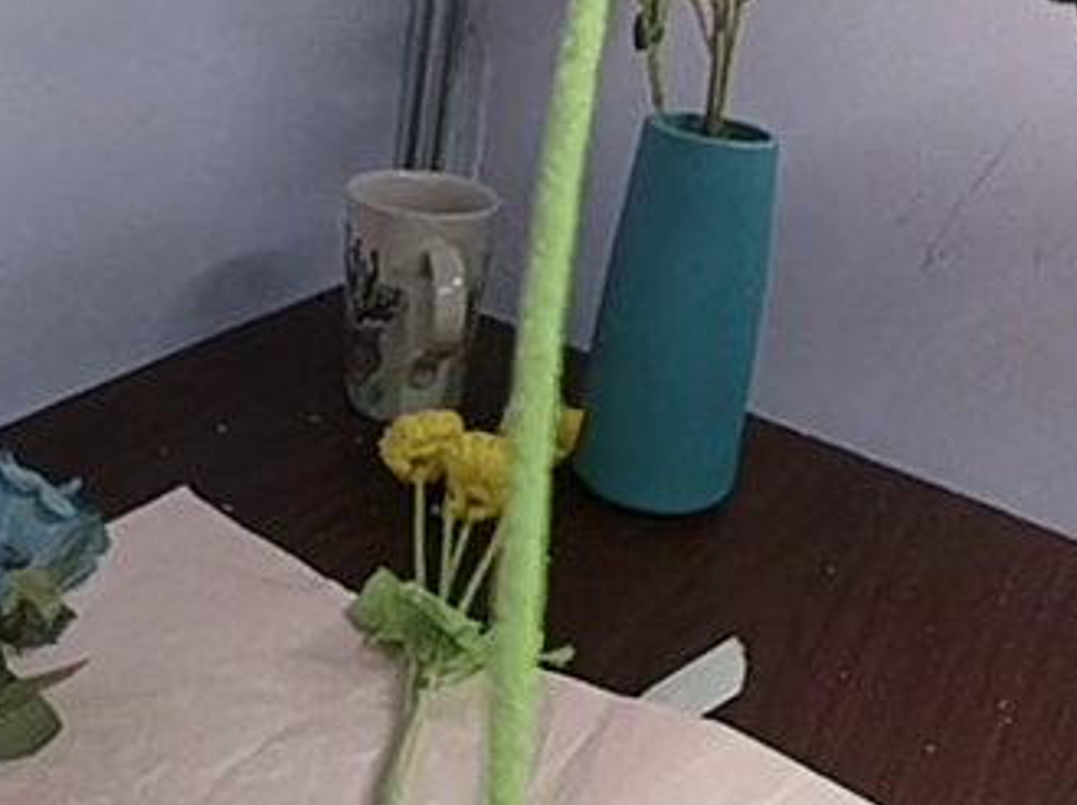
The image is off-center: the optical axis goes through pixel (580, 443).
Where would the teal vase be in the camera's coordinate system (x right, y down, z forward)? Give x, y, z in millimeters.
(49, -59, 565)
